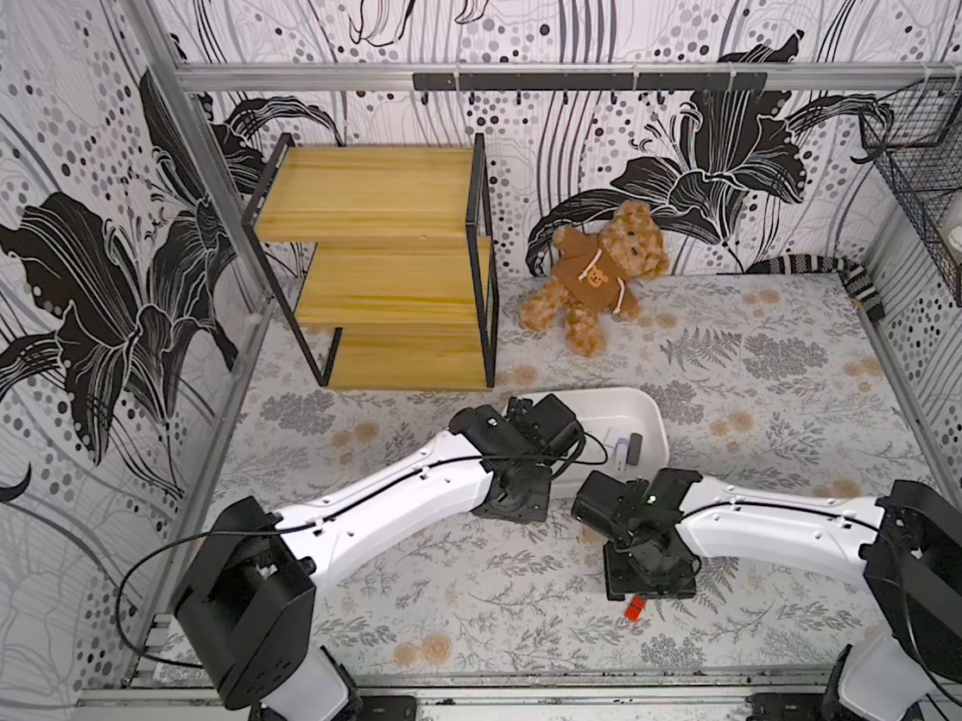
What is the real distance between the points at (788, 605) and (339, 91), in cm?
98.8
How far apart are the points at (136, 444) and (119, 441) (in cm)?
3.4
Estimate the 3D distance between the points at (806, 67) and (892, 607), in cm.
79.4
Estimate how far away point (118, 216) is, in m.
0.839
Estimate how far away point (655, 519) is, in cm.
61.1
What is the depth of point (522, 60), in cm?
94.3
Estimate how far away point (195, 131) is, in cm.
98.8
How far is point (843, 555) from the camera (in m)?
0.477
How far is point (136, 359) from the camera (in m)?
0.877
